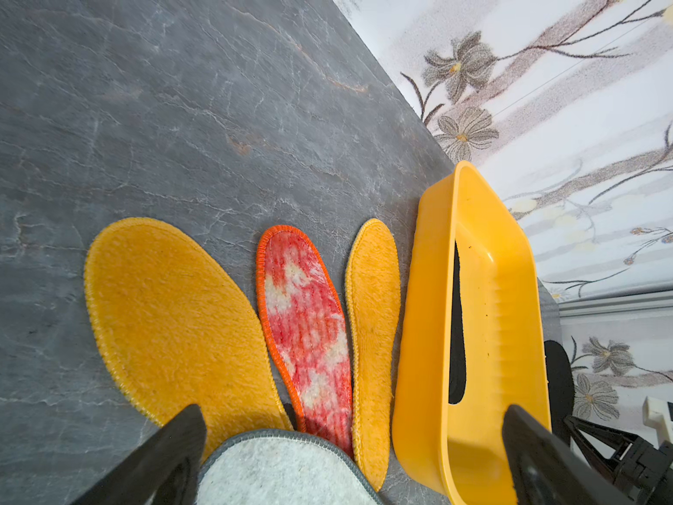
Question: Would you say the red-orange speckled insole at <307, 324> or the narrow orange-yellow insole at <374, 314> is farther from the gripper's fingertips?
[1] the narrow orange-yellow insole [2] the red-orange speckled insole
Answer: 1

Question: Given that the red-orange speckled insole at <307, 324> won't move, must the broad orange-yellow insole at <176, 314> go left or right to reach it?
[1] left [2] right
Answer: 2

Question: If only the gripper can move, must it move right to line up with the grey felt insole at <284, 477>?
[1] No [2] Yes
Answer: 1

